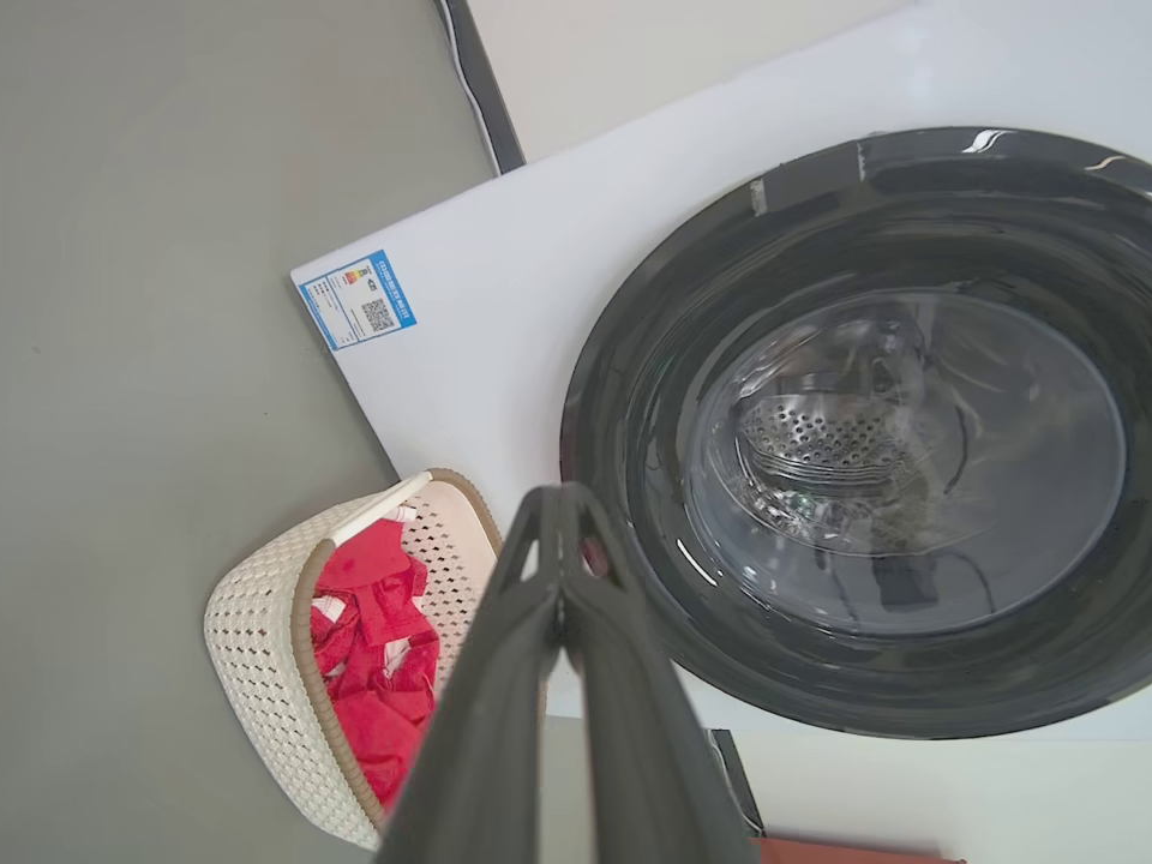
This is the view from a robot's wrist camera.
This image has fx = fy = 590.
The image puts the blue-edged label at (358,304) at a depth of 0.53 m.
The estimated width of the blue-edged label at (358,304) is 0.06 m.
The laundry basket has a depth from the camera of 0.40 m.
